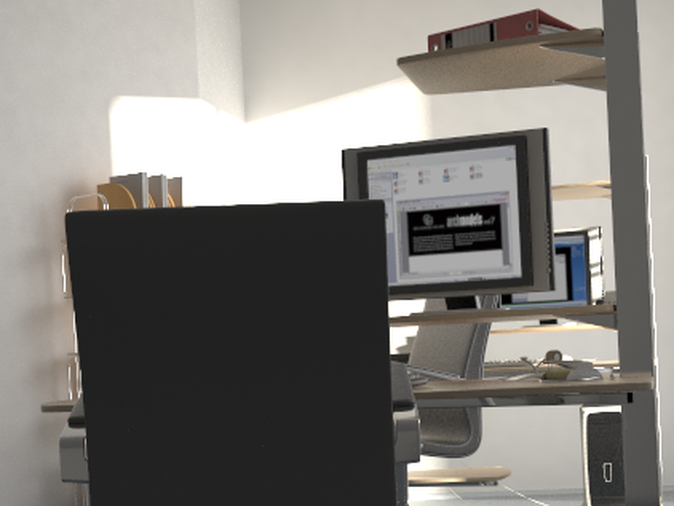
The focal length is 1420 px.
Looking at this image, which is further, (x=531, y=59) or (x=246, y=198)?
(x=246, y=198)

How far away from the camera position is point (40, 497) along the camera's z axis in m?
6.31

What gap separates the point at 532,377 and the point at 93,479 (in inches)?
47.0

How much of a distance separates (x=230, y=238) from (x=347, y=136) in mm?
5782

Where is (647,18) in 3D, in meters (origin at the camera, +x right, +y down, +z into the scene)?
(1.66, -1.25, 7.61)

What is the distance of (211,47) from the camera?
7567 millimetres

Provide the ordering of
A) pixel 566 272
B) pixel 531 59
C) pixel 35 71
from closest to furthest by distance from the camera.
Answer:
1. pixel 531 59
2. pixel 566 272
3. pixel 35 71

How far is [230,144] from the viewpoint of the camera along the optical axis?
7774mm

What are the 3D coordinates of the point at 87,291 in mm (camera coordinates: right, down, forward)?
(-381, 61, 2211)

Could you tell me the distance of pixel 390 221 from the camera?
340cm

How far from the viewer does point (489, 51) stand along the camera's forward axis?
3.15 meters

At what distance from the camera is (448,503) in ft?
24.3

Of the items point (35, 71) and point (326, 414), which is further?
point (35, 71)

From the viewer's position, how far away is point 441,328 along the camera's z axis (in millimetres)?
4971

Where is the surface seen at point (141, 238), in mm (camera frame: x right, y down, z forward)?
(-296, -20, 2197)

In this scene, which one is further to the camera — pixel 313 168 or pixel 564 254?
pixel 313 168

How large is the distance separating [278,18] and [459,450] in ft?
13.1

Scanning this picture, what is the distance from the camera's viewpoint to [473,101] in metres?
7.80

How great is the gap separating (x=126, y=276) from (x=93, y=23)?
480cm

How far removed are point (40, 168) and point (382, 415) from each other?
4499 millimetres

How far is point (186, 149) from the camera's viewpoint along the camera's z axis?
720cm

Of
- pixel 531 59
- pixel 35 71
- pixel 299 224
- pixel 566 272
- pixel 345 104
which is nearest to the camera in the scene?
pixel 299 224

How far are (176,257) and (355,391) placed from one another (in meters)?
0.35
